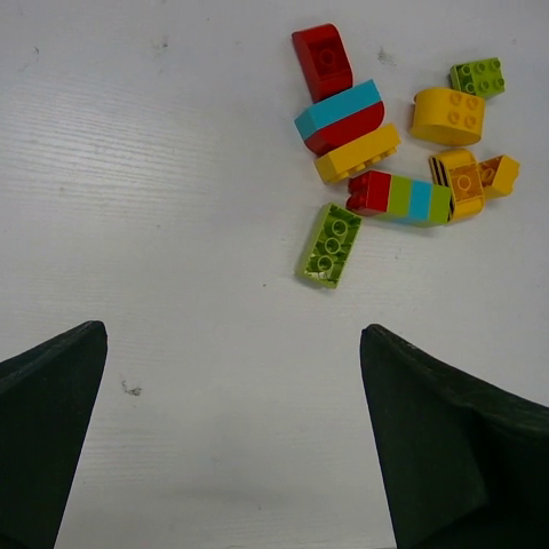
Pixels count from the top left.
1. Lateral shift needed to align the end effector with the yellow brick at (368, 149) in cm? Use a full sentence.
I need to move sideways to line up with the yellow brick at (368, 149), and the move is 10.2 centimetres right.
2. How long is a straight line from the fingertips to the green brick at (325, 256) in cm? Use a full sentence.
Measured from the fingertips, the green brick at (325, 256) is 22.0 centimetres away.
3. How far should the end effector advance along its axis to be level with the yellow brick at (368, 149) in cm? Use a full sentence.
Ignoring sideways offset, the yellow brick at (368, 149) is ahead of the fingertips along the approach axis by 22.5 centimetres.
